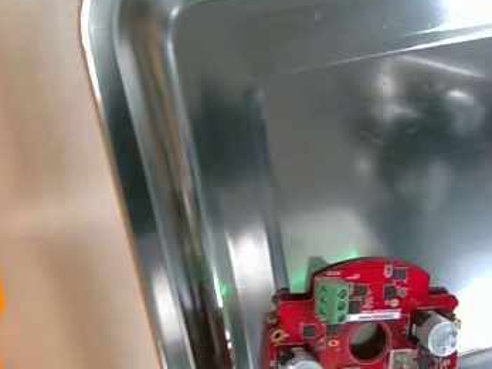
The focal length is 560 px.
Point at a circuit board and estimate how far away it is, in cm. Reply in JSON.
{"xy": [360, 354], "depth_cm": 24.8}
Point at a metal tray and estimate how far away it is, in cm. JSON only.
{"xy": [450, 70], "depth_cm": 22.2}
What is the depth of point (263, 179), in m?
0.22
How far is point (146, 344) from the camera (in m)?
0.23
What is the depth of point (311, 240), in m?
0.23
